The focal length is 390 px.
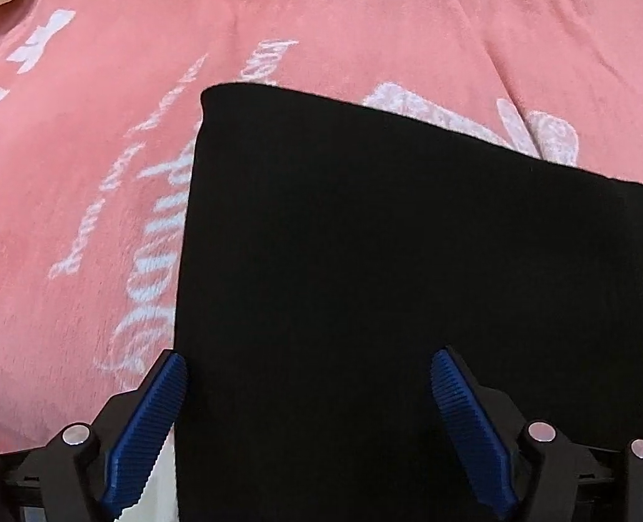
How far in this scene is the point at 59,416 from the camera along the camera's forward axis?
0.187 m

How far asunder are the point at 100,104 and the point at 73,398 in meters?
0.214

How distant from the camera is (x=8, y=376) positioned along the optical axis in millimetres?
180

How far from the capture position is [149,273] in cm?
18.1

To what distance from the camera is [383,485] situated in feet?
0.347

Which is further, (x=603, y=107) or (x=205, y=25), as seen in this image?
(x=205, y=25)

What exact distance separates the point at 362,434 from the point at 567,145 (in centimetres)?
26.6

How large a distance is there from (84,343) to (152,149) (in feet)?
0.395

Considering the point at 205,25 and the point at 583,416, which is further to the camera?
the point at 205,25

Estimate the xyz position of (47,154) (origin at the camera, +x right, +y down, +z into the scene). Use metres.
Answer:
(-0.200, -0.078, 0.224)

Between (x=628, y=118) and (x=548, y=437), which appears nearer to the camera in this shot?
(x=548, y=437)

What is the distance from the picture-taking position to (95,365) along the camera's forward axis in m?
0.176

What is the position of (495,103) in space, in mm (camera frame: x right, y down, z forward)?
(139, -124, 267)

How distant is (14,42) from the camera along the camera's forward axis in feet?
1.131

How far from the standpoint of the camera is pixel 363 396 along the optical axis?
0.382 feet

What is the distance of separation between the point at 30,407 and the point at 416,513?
23.7 centimetres

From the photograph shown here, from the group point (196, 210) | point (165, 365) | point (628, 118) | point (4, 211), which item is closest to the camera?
point (165, 365)

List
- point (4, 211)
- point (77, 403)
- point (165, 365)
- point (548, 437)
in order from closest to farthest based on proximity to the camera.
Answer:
point (548, 437) < point (165, 365) < point (77, 403) < point (4, 211)

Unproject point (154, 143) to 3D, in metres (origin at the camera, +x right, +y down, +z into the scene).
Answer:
(-0.102, -0.072, 0.215)

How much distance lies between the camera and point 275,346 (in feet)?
0.396

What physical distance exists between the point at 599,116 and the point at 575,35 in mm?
161

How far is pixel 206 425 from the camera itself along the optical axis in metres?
0.111

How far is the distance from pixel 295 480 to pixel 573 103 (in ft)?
1.150
